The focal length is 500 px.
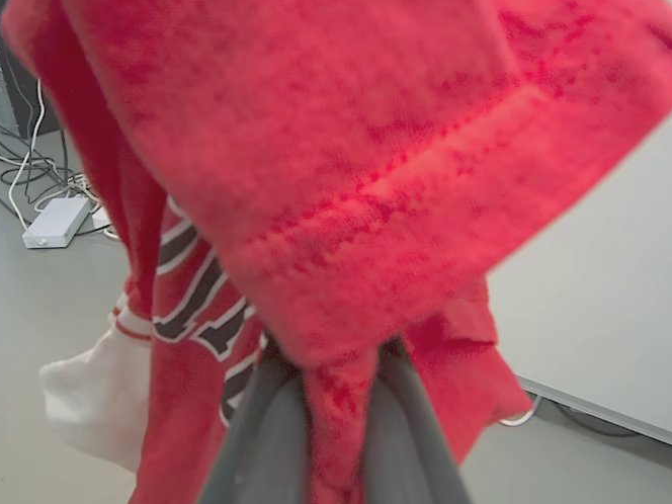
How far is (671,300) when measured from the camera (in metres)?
0.550

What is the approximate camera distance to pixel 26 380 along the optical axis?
0.765 m

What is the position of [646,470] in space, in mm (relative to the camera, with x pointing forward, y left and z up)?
(658, -424, -299)

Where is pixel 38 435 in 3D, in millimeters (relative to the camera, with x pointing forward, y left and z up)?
(677, 411, -254)

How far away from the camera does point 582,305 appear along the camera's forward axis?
23.78 inches

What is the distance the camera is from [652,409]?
61.6 cm

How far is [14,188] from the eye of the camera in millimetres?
1328

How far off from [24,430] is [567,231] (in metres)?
0.767

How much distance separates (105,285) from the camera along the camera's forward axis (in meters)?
0.982

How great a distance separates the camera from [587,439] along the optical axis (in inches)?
27.56

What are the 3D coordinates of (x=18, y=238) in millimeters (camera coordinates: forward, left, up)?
(1119, 721, 31)

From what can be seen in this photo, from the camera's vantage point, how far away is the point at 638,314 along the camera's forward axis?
574 millimetres

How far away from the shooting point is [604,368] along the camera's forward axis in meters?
0.624
